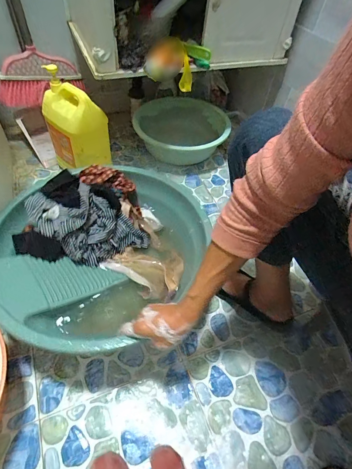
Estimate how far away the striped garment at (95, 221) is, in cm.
67.4
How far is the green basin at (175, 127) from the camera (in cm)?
107.7
